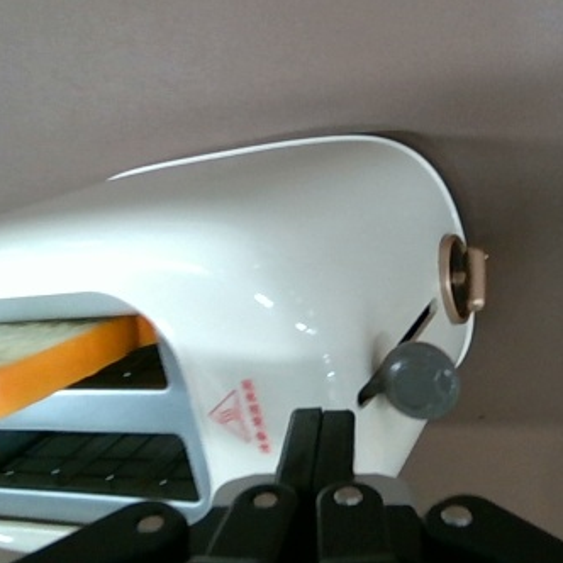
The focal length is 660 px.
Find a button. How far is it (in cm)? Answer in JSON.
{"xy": [419, 380], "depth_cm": 19.4}
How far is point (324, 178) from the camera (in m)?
0.248
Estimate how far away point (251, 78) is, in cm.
34.5
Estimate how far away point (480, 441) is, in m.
0.351
